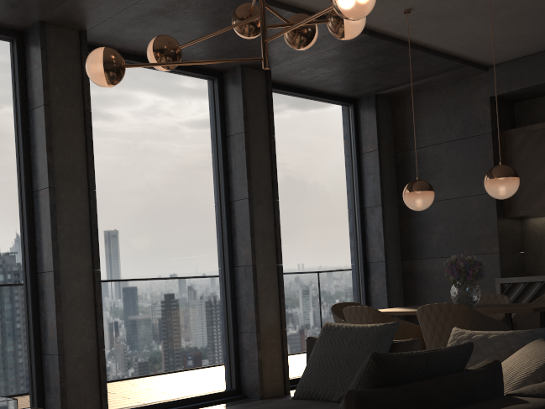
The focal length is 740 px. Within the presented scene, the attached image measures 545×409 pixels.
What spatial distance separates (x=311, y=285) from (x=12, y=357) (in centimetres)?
320

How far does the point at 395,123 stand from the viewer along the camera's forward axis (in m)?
8.32

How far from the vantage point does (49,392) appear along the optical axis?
209 inches

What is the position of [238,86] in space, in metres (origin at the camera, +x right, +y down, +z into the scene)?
(-0.31, -1.06, 6.82)

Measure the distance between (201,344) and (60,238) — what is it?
5.65 ft

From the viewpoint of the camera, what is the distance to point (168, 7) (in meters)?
5.39

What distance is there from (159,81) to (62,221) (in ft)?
5.60

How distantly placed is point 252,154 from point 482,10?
2274 mm

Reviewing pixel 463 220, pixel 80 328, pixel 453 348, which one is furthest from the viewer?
pixel 463 220

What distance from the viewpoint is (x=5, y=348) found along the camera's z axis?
5273 mm

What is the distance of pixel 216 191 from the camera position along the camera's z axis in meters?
6.82

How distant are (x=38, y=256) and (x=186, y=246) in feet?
4.65

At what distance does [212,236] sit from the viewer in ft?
22.1

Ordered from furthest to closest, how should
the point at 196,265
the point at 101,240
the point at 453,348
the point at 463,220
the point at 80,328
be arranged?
the point at 463,220 > the point at 196,265 > the point at 101,240 > the point at 80,328 > the point at 453,348

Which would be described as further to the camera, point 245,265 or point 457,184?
point 457,184

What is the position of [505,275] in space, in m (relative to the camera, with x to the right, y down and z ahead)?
(2.32, 0.70, 7.35)

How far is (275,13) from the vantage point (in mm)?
3867

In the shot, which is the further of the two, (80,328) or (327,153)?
(327,153)

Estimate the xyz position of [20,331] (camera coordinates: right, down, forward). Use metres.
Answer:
(-1.84, 0.93, 5.37)

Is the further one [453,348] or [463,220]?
[463,220]

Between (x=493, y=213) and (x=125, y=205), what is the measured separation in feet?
11.9

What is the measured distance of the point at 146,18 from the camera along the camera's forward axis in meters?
5.58

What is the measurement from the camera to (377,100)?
8.14 meters
